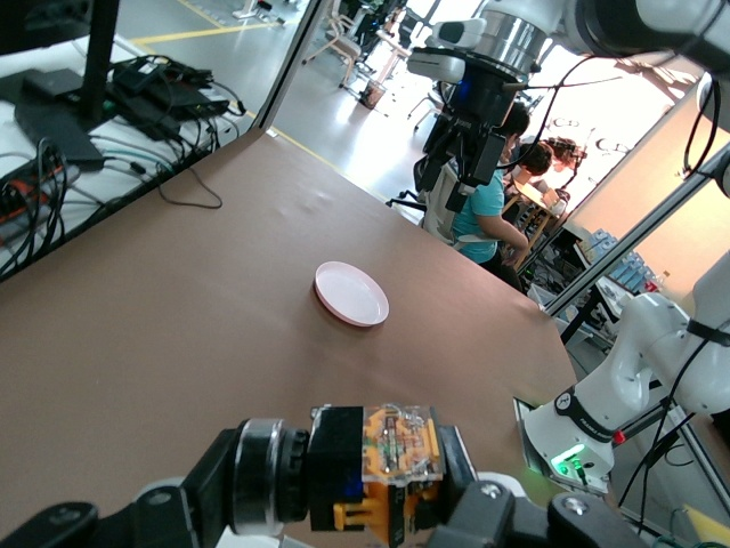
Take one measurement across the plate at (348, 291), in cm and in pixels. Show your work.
True size ≈ 19.4 cm
Edges: (315, 276), (388, 313)
Size in the image = √((388 − 315)² + (313 − 276)²) = 82 px
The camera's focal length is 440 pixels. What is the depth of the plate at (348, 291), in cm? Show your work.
Distance from the camera = focal length × true size ÷ size in the image = 440 × 19.4 ÷ 82 = 104.1 cm
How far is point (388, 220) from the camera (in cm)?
148.2
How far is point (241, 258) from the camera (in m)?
0.92
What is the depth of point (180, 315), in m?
0.73
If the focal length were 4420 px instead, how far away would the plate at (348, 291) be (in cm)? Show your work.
Distance from the camera = focal length × true size ÷ size in the image = 4420 × 19.4 ÷ 82 = 1045.7 cm
